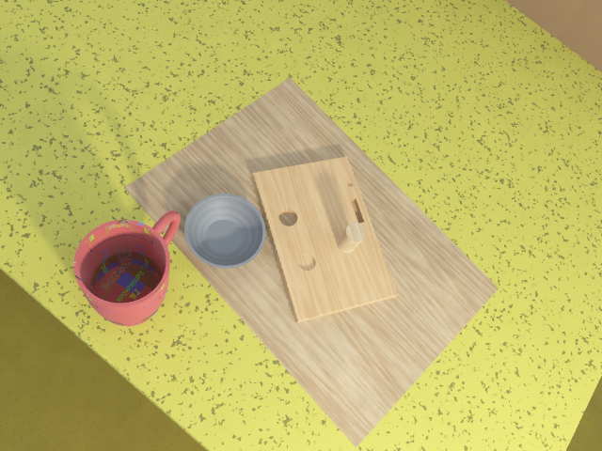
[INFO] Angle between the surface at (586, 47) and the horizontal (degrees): 90°
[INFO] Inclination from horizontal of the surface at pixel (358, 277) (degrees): 0°
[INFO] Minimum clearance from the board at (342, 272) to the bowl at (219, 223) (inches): 0.5 inches
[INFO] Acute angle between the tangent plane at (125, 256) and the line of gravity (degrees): 6°
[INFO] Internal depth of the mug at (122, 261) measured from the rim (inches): 3.9 inches
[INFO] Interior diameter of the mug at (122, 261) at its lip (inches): 3.0 inches
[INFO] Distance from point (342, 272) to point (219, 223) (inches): 6.0 inches
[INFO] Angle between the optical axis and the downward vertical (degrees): 26°
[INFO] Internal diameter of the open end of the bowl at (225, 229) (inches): 3.3 inches
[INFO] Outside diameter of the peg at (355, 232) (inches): 0.9 inches
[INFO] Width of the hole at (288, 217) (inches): 0.9 inches
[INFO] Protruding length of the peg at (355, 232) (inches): 1.5 inches
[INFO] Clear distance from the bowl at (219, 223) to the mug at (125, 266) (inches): 0.6 inches
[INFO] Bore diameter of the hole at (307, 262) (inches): 0.8 inches
